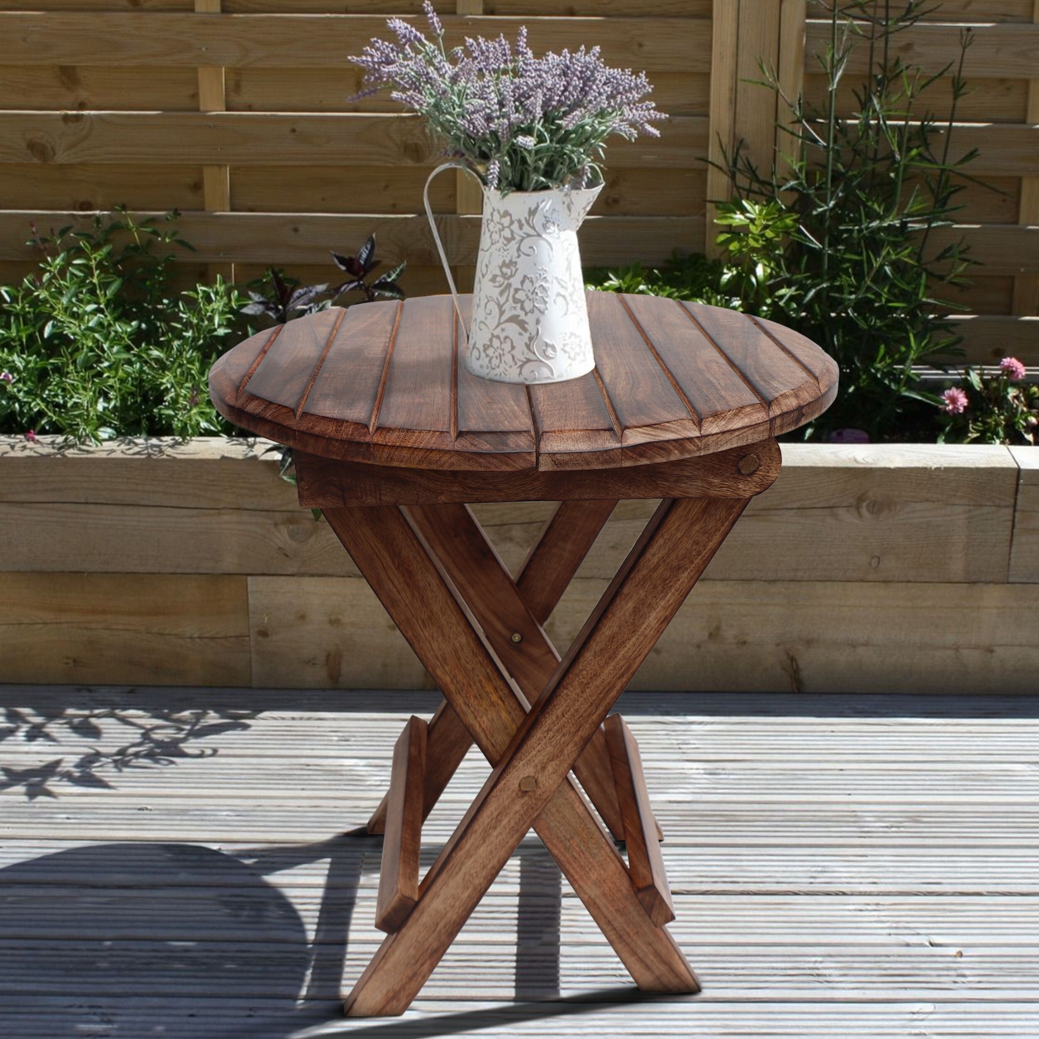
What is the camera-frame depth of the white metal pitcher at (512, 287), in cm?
221.9
